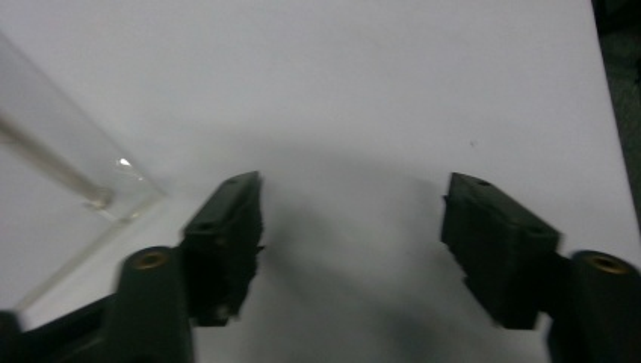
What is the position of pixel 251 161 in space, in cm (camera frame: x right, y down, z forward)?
(-2.7, -0.8, 13.2)

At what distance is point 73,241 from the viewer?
11.6cm

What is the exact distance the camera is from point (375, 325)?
0.11 metres

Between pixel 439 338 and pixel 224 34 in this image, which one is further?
pixel 224 34

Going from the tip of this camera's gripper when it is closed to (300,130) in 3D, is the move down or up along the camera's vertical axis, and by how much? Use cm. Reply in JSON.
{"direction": "up", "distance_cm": 3.0}

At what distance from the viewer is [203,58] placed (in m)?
0.16

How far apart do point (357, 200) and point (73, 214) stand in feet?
0.35

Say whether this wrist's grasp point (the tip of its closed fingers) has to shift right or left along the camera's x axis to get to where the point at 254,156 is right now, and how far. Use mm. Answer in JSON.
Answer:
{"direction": "left", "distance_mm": 35}

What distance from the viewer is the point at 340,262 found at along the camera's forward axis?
0.11 meters

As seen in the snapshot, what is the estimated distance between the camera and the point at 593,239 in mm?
121

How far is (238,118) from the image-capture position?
0.463 feet

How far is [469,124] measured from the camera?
0.14 m

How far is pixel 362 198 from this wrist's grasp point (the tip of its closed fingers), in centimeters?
1.5

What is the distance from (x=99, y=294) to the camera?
10.5 cm

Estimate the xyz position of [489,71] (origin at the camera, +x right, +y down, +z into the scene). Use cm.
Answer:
(8.2, -5.3, 15.7)

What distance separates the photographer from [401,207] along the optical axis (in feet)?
0.41

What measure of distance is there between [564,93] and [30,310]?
0.729 ft

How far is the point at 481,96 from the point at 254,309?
13.3cm

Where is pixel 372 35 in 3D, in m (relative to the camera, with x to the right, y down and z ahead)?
(0.027, -0.075, 0.167)

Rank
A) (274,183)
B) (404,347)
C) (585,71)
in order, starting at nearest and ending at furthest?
(404,347) < (274,183) < (585,71)

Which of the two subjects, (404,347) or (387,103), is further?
(387,103)

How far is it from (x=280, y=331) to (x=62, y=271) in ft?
0.26

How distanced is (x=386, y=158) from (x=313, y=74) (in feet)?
0.18

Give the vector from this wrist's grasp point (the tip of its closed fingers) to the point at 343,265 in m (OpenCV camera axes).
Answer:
(-0.001, 0.020, 0.001)

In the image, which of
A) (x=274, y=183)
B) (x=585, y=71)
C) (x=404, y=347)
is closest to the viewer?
(x=404, y=347)

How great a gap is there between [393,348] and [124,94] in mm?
150
